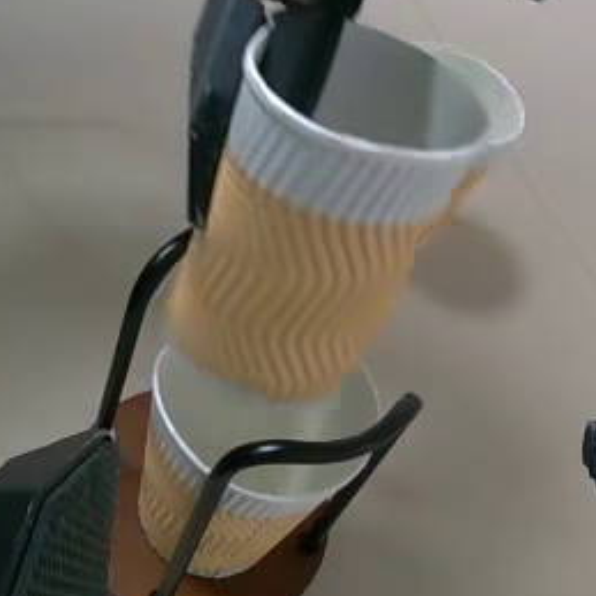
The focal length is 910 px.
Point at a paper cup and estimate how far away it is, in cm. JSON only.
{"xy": [325, 199], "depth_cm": 19.3}
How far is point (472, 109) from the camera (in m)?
0.214
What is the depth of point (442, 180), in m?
0.192
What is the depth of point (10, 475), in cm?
8.6
